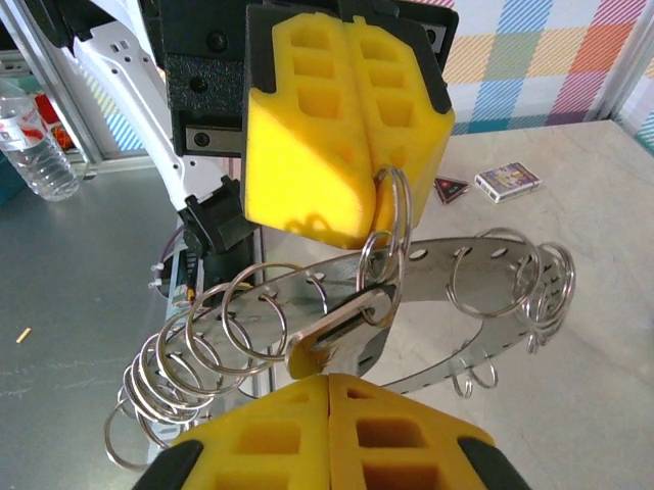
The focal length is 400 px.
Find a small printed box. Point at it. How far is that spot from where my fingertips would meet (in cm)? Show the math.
Where the fingertips would meet: pixel (328, 397), depth: about 9.3 cm
Small printed box: pixel (505, 183), depth: about 65.2 cm
Forward = object depth - fingertip depth = 65.2 - 9.3 = 55.9 cm
Right of the fingertips: about 29.7 cm
Down from the fingertips: about -13.8 cm
Distance = sqrt(forward^2 + right^2 + down^2) = sqrt(55.9^2 + 29.7^2 + (-13.8)^2) = 64.8 cm
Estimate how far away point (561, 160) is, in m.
0.717
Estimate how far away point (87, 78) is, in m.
0.640
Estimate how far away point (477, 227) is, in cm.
61.5
